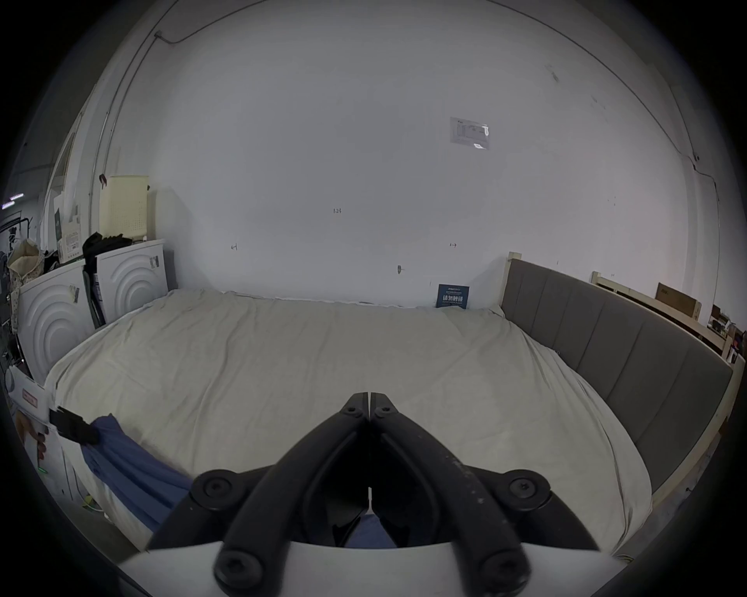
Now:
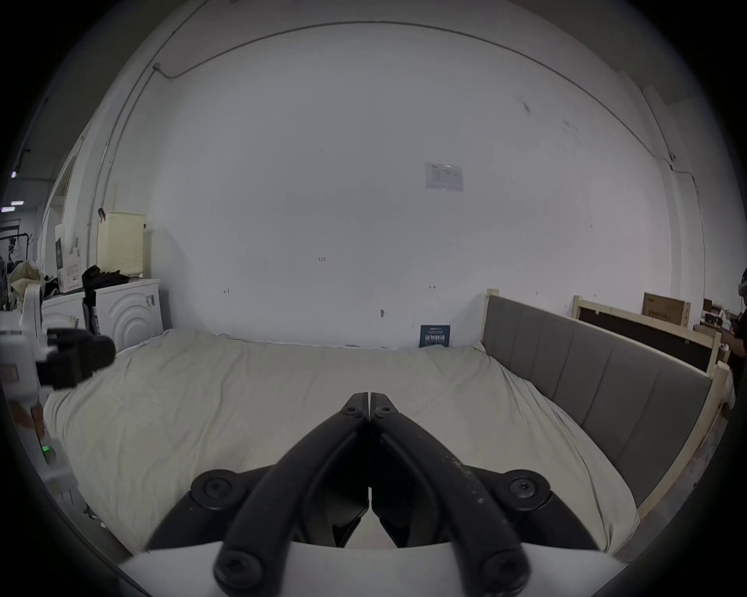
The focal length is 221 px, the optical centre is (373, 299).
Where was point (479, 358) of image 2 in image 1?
[500, 322]
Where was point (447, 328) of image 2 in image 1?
[466, 289]
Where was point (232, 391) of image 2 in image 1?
[238, 349]
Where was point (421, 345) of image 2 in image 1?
[438, 305]
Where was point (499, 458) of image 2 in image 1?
[527, 429]
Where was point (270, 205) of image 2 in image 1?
[282, 156]
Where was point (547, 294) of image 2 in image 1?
[567, 266]
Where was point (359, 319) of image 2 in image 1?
[374, 275]
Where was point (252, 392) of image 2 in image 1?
[260, 349]
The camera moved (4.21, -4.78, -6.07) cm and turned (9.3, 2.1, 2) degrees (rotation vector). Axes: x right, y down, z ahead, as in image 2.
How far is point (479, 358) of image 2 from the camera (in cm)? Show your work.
In image 1: (500, 322)
Lens distortion: too large to triangulate
Estimated depth ≈ 96.9 cm
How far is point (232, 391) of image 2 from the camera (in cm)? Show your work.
In image 1: (238, 349)
Lens distortion: too large to triangulate
Estimated depth ≈ 61.3 cm
